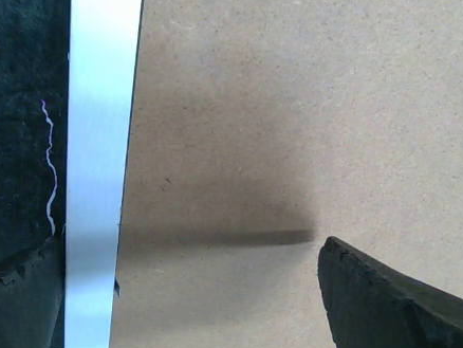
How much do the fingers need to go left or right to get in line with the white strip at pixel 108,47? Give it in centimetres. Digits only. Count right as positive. -2.0
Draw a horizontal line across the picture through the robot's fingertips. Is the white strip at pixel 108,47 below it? no
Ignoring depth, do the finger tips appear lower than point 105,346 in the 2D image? no
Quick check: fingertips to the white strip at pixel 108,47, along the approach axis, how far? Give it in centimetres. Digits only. 1.6
